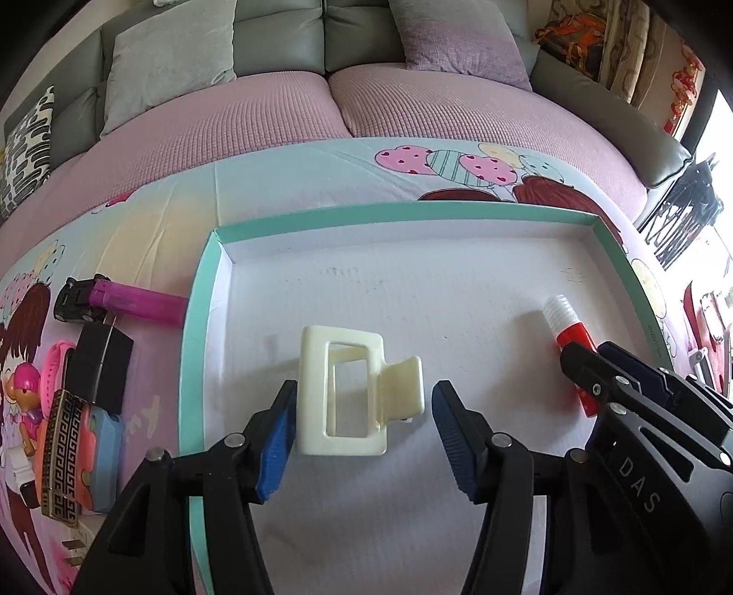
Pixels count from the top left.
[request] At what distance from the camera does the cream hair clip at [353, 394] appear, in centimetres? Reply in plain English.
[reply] From the viewpoint of this photo, the cream hair clip at [353, 394] is 12.9 centimeters away.
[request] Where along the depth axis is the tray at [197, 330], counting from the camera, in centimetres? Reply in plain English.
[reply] The photo places the tray at [197, 330] at a depth of 12.0 centimeters.
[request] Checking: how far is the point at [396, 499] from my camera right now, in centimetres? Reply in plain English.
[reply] Measured from the camera, the point at [396, 499] is 10.7 centimeters away.
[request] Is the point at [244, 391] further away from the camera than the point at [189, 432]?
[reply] yes
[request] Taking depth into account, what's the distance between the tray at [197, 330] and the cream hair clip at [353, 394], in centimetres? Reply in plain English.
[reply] Measured in 3D, the distance from the tray at [197, 330] to the cream hair clip at [353, 394] is 8.2 centimeters.
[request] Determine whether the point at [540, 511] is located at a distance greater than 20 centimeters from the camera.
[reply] no
